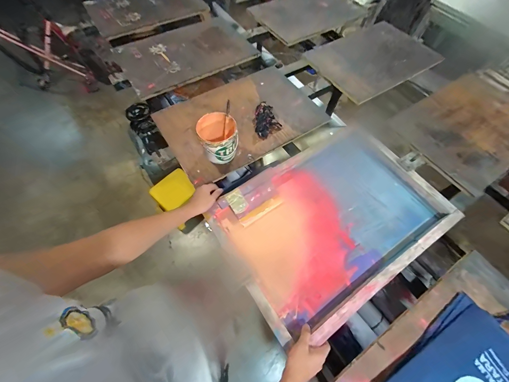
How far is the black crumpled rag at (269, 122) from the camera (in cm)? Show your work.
Edge pixels: (257, 105), (271, 133)
Physical size ≈ 12.1 cm
Size in pixels = √((271 - 257)² + (133 - 105)²) = 31 px
Focal length ≈ 220 px
Distance = focal length × physical size / size in pixels = 220 × 12.1 / 31 = 85.9 cm
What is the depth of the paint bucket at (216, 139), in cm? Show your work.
Edge pixels: (216, 111), (216, 164)
Physical size ≈ 17.4 cm
Size in pixels = 164 - 111 = 53 px
Distance = focal length × physical size / size in pixels = 220 × 17.4 / 53 = 72.2 cm
